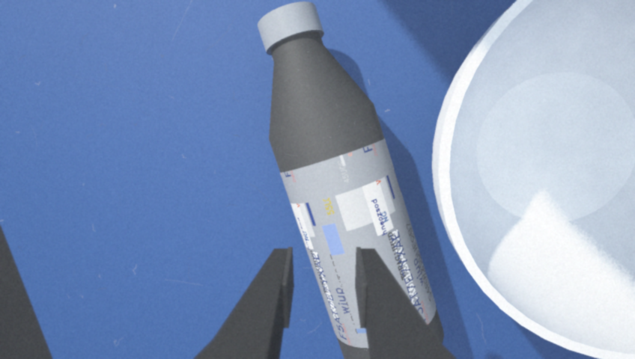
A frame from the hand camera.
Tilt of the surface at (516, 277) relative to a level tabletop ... 67 degrees
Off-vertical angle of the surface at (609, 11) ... 31 degrees
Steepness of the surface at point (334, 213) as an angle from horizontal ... 10 degrees
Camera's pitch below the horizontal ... 80 degrees
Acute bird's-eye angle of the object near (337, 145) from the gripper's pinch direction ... 72 degrees
